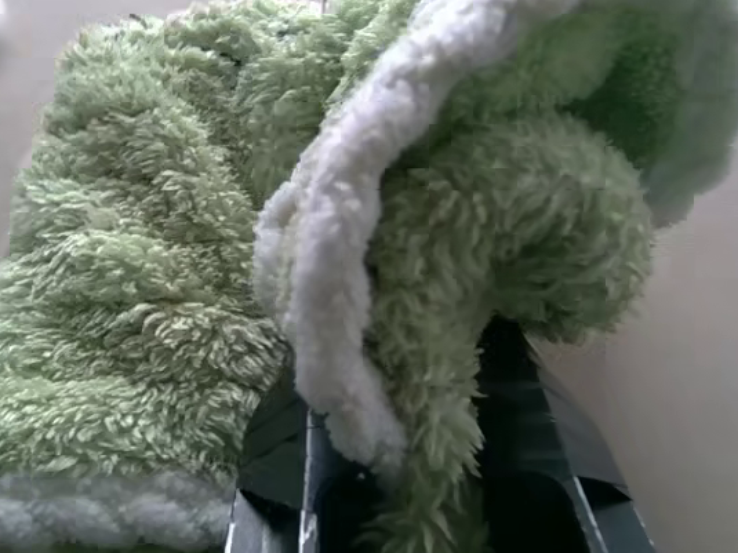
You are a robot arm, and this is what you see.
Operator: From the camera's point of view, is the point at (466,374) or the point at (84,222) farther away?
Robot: point at (84,222)
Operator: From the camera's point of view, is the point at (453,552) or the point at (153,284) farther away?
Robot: point at (153,284)
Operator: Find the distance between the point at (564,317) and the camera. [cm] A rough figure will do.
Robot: 7
